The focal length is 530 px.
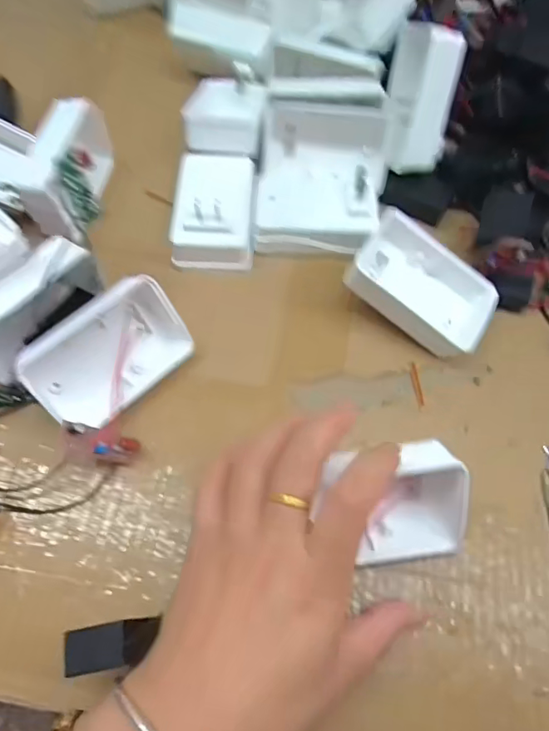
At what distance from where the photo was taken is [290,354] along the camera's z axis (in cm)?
34.0

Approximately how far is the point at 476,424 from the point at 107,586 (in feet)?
0.749

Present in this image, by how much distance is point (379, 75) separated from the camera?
1.305 feet

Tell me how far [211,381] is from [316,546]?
15.0cm

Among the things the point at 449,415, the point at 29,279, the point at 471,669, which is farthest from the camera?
the point at 449,415

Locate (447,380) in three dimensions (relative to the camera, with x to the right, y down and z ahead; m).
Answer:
(0.109, 0.010, 0.332)

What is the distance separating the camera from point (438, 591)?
0.276 metres

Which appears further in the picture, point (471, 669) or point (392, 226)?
point (392, 226)

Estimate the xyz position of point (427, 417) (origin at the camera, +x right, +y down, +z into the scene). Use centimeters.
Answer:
(9.4, 3.2, 32.1)

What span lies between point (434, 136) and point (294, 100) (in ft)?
0.341

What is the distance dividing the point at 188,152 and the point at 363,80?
0.140m

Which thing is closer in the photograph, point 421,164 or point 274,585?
point 274,585

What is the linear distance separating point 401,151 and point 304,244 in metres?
0.096

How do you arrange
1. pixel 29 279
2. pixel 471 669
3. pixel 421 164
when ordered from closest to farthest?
1. pixel 471 669
2. pixel 29 279
3. pixel 421 164

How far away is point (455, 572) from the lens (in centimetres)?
27.9

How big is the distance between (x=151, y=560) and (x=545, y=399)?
25.4cm

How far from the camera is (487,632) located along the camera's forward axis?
266 millimetres

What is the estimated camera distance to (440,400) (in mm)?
327

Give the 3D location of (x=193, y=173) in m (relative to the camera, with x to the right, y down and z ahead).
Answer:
(-0.058, -0.137, 0.373)

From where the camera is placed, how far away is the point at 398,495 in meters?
0.282

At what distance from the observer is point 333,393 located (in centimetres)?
32.5

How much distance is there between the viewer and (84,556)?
0.276m

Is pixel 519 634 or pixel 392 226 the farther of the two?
pixel 392 226
